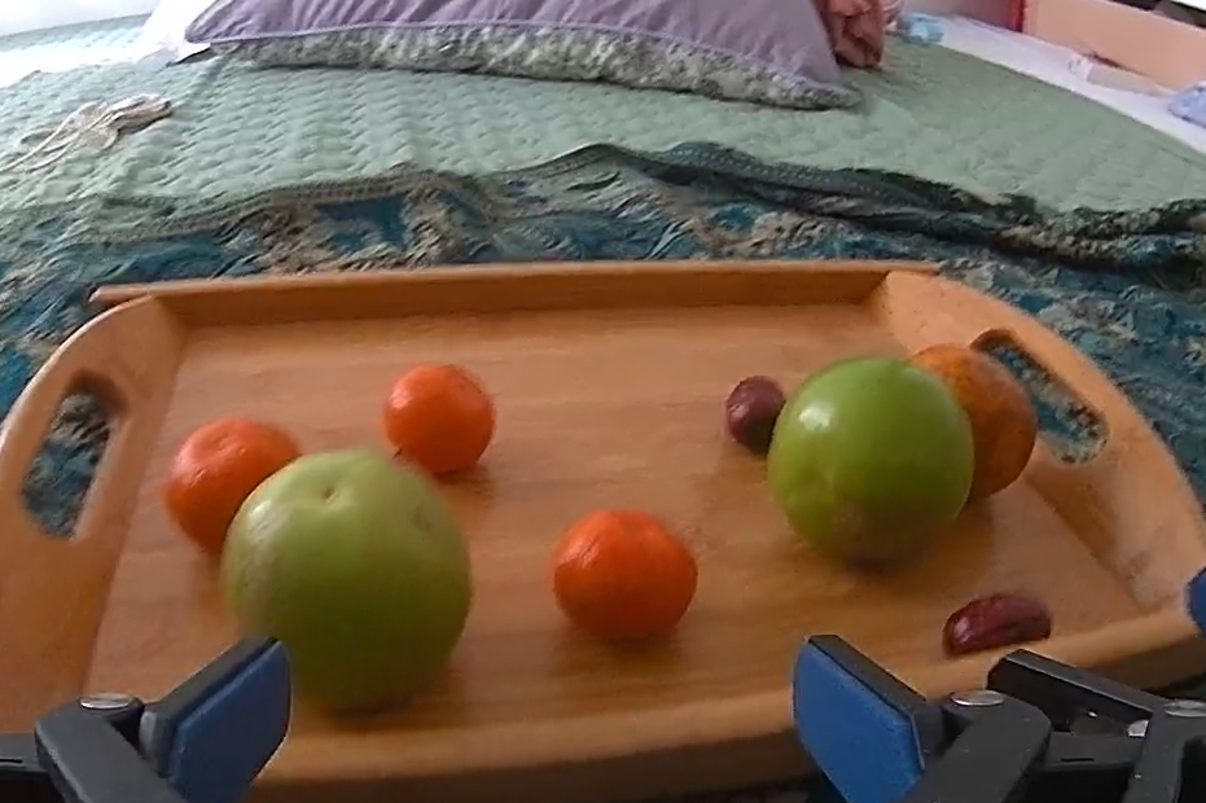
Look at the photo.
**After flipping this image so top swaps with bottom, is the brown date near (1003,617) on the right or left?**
right

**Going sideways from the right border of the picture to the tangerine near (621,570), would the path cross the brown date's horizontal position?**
yes

